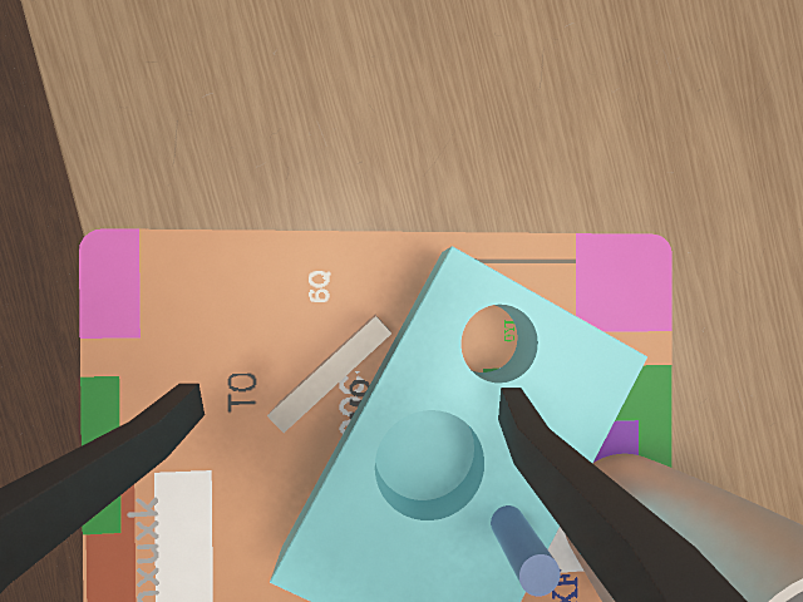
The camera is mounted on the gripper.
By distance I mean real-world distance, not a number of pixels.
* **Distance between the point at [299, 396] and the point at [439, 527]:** 3.4 inches
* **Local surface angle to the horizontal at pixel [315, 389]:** 0 degrees
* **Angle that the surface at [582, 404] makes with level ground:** 0 degrees
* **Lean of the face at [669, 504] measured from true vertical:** 5 degrees
